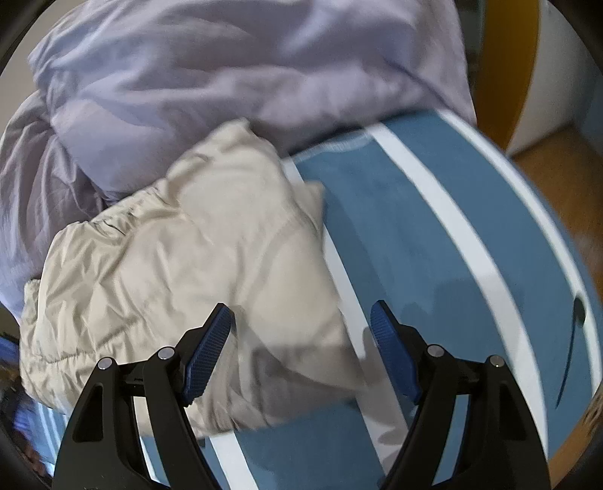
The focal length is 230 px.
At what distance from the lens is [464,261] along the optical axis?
0.153 meters

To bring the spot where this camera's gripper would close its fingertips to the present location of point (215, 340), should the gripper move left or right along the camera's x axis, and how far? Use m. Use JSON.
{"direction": "left", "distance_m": 0.039}

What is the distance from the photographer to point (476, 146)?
199 mm

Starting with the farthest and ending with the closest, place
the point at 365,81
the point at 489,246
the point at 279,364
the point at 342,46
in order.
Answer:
the point at 365,81
the point at 342,46
the point at 489,246
the point at 279,364

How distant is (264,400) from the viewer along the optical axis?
0.119 metres

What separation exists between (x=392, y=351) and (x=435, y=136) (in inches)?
9.77

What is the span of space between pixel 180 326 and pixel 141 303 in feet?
0.152

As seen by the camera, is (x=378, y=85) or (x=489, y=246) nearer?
(x=489, y=246)

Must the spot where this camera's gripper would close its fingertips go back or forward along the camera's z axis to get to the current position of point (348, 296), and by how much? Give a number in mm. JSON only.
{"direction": "forward", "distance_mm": 36}

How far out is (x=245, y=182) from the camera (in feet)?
0.536

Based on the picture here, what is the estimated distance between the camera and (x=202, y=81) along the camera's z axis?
161 millimetres

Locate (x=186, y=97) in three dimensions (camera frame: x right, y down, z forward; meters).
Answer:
(-0.102, -0.132, 0.160)

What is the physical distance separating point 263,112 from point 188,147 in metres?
0.083

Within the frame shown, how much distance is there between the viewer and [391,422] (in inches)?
4.56

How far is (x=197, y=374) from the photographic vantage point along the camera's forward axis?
2.74 inches

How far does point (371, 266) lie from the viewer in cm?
17.1

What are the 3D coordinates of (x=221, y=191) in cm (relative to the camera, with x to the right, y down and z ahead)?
(-6.0, -4.1, 16.8)

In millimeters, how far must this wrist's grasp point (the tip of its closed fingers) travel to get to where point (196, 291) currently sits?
75

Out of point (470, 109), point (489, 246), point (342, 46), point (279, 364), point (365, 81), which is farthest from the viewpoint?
point (470, 109)

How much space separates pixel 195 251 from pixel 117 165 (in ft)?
0.492

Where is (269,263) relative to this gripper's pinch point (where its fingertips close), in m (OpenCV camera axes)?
(-0.020, -0.026, 0.011)

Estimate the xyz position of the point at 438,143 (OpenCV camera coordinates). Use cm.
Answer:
(15.6, -11.5, 21.1)

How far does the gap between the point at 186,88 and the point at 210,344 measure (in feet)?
0.680

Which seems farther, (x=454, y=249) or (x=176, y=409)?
(x=454, y=249)

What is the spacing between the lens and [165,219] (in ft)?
0.592

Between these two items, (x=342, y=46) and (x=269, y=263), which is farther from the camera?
(x=342, y=46)

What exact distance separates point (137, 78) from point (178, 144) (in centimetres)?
8.5
